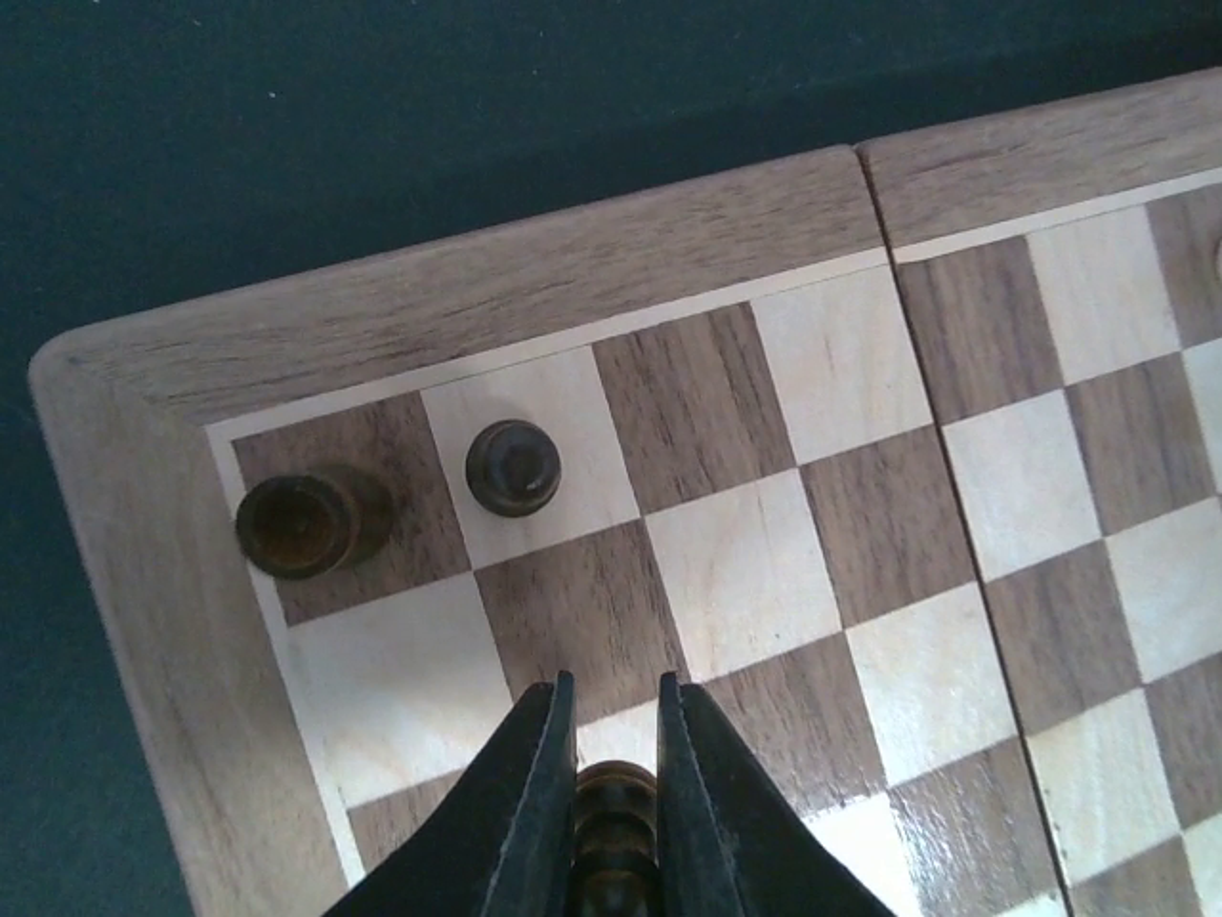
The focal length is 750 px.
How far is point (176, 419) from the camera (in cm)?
11.5
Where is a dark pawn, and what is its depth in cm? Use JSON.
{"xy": [510, 457], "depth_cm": 9.9}
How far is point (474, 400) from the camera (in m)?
0.124
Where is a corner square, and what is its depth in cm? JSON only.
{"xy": [554, 392], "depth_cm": 12.6}
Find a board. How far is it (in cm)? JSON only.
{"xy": [909, 514], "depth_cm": 13.7}
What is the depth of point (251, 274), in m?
0.140
